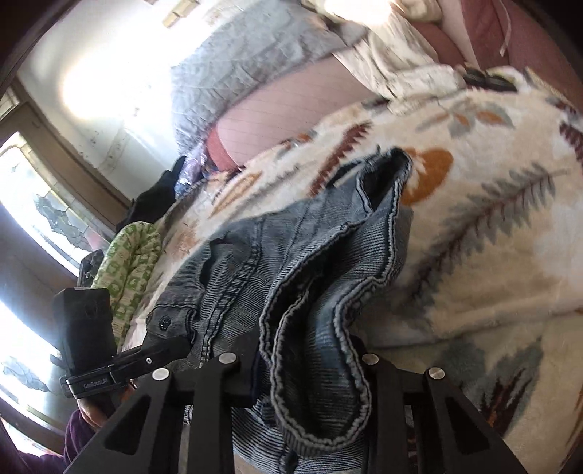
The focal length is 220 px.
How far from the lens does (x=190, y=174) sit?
69.2cm

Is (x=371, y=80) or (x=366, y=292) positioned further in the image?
(x=371, y=80)

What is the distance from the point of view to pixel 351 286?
0.292ft

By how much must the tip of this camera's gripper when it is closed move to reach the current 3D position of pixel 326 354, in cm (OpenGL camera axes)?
(1.1, 0.1, 5.3)

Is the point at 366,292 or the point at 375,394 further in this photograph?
the point at 366,292

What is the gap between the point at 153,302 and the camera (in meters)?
0.426

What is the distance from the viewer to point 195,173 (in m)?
0.691

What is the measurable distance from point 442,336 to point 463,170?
0.175m

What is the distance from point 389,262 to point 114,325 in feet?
2.103

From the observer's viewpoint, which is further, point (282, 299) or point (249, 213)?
point (249, 213)

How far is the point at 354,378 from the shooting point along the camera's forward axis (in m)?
0.065

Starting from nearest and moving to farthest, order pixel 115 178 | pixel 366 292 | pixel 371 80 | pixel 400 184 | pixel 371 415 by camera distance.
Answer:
pixel 371 415
pixel 366 292
pixel 400 184
pixel 371 80
pixel 115 178

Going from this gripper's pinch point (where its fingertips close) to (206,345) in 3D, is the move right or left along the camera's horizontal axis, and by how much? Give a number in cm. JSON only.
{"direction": "left", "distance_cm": 6.3}

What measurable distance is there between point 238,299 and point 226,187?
524mm

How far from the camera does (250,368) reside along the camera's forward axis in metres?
0.077

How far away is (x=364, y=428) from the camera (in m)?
0.053

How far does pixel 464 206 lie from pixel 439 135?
141mm

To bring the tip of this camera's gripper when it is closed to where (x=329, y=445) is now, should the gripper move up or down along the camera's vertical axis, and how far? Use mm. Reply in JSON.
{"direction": "down", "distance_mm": 20}

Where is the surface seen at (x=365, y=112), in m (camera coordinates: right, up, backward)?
(0.150, 0.306, -0.385)

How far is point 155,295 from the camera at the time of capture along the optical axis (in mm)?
443

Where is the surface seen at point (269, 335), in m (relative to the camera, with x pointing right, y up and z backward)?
(-0.011, -0.033, -0.089)

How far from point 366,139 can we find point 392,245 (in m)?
0.300

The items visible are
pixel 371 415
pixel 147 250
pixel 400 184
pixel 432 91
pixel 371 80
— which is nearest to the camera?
pixel 371 415

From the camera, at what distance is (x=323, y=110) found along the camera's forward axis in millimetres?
450

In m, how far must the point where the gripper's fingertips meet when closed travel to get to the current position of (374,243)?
0.063

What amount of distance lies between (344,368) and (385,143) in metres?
0.319

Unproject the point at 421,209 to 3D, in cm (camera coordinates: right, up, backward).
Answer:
(12.2, 4.6, -18.7)
